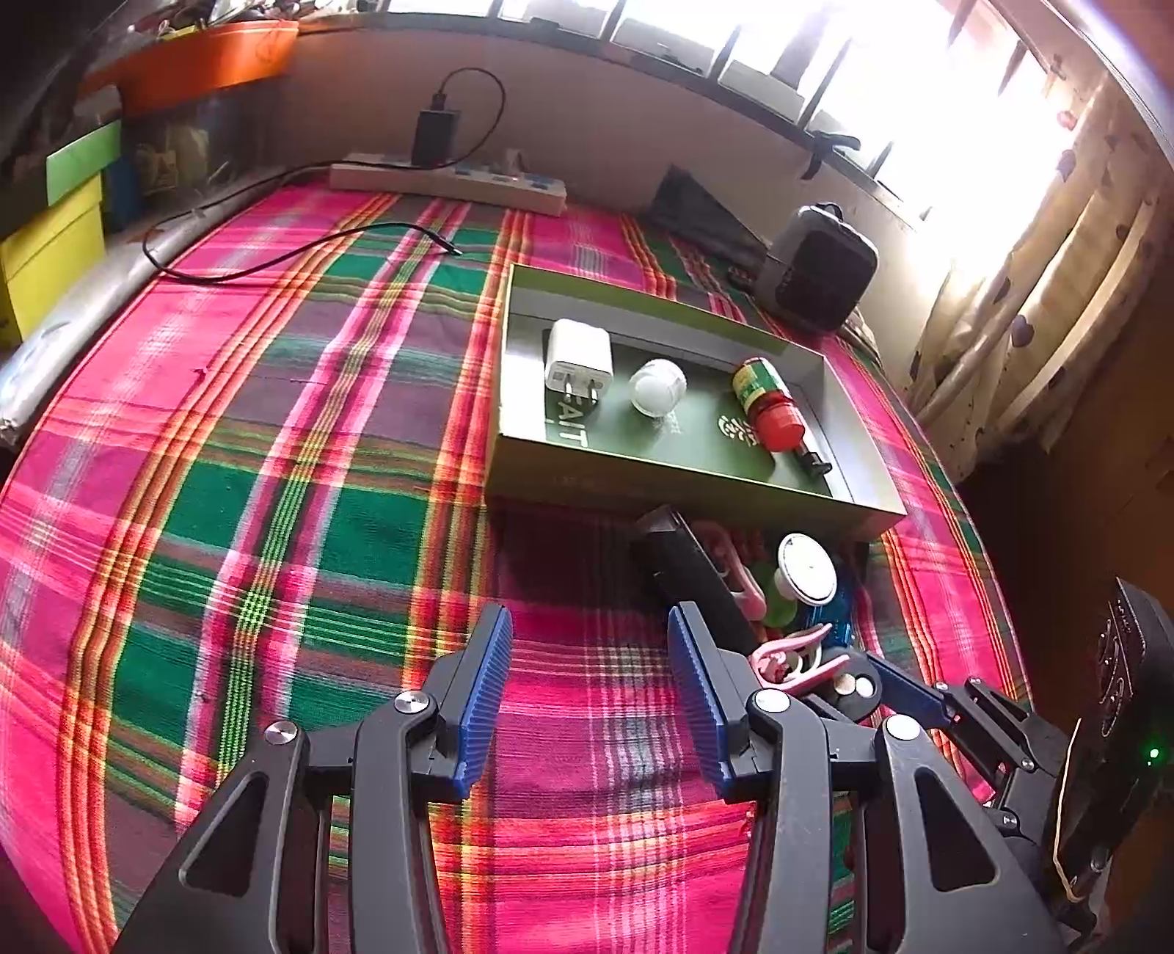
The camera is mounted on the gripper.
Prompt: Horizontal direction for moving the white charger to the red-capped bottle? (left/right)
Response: Right

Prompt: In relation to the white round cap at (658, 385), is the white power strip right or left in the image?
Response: Left

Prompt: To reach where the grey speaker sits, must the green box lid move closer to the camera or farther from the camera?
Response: Farther

